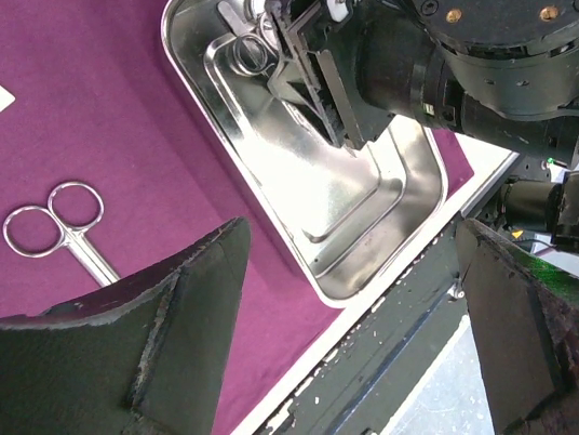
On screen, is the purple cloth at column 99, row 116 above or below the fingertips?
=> Above.
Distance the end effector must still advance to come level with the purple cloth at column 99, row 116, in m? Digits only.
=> 0.100
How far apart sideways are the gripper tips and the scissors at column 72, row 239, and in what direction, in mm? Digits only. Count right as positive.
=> -161
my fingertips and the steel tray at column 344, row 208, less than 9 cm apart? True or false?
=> False.
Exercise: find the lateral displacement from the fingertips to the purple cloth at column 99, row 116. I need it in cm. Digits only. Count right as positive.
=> -14.8
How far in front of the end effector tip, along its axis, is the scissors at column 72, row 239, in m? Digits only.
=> 0.043
